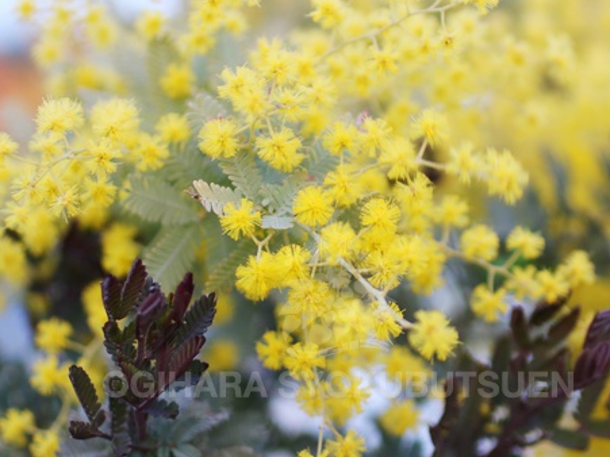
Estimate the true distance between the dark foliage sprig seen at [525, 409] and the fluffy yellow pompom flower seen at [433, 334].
5.9 centimetres
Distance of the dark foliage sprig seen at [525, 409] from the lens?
31.0 centimetres
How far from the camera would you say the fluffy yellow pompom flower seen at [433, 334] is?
26.4 centimetres
